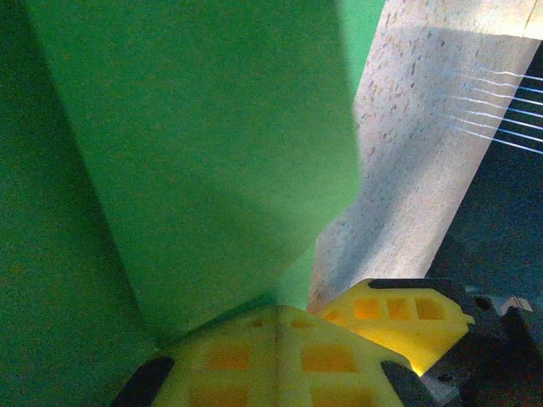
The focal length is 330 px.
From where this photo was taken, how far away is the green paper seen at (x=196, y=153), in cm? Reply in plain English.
From the lens, the green paper seen at (x=196, y=153) is about 5.0 centimetres away.
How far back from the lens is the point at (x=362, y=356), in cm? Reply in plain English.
The z-distance from the camera to the point at (x=362, y=356) is 6.4 centimetres.
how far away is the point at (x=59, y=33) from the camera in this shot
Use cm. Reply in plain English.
From the lens, the point at (x=59, y=33) is about 3.2 centimetres away.
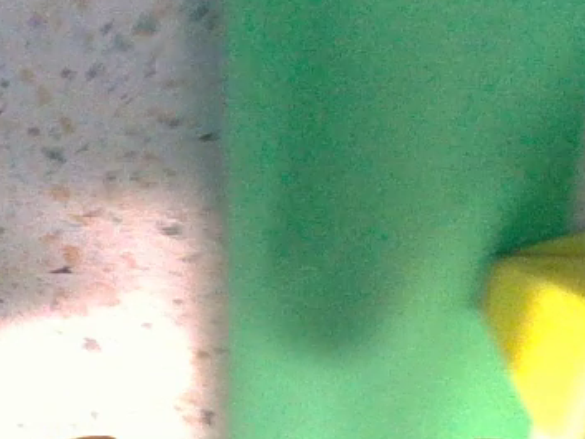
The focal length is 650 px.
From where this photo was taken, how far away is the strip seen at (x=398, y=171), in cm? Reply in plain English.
From the lens, the strip seen at (x=398, y=171) is about 12.9 centimetres away.
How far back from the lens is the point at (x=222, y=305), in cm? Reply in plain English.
The z-distance from the camera to the point at (x=222, y=305) is 12.5 centimetres.
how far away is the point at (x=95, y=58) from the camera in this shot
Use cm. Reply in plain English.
From the lens, the point at (x=95, y=58) is about 10.4 centimetres away.
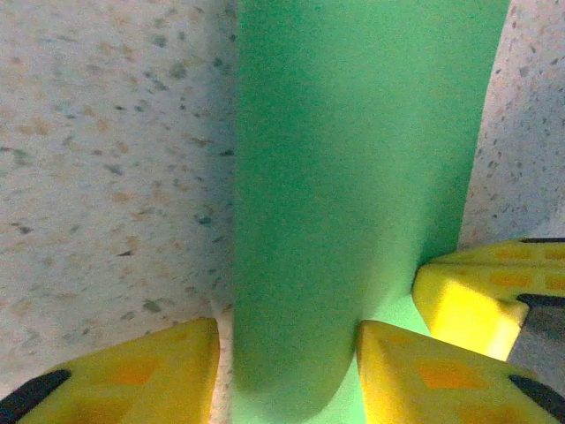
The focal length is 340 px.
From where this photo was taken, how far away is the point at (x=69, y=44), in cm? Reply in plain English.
From the lens, the point at (x=69, y=44) is about 6.7 centimetres away.
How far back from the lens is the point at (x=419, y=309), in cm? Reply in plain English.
The z-distance from the camera to the point at (x=419, y=309) is 11.8 centimetres.
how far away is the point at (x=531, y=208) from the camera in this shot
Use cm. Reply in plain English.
From the lens, the point at (x=531, y=208) is about 13.7 centimetres away.
